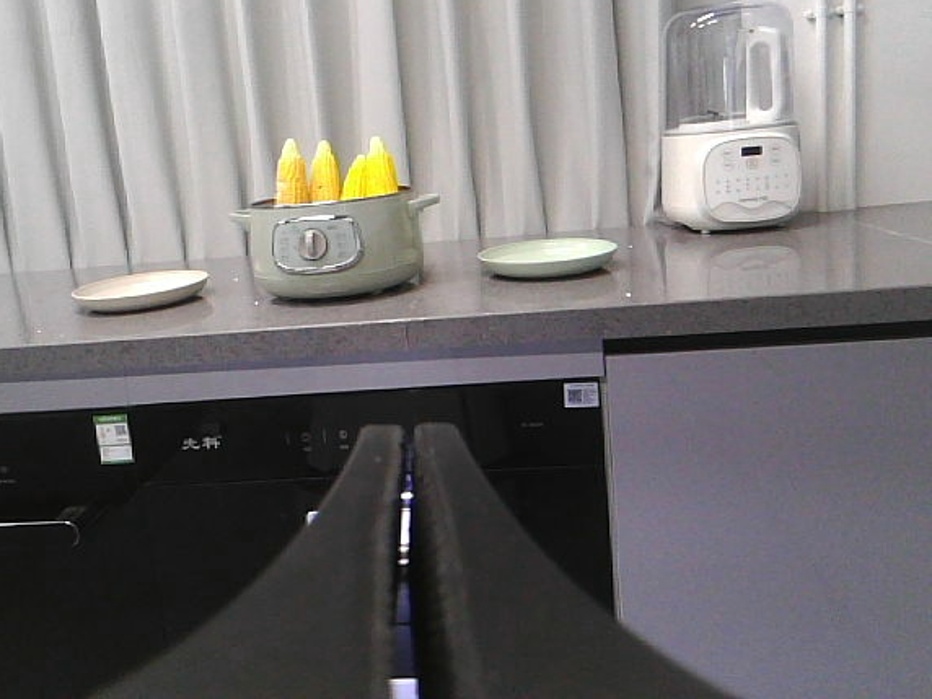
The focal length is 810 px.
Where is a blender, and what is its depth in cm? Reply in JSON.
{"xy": [729, 121], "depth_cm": 131.6}
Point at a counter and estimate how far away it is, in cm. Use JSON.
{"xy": [703, 292], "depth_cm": 94.0}
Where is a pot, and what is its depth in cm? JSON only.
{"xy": [331, 250], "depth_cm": 103.6}
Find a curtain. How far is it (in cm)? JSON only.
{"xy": [52, 79], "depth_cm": 161.8}
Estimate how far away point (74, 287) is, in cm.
142.6
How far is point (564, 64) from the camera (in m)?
1.486
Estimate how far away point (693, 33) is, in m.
1.351
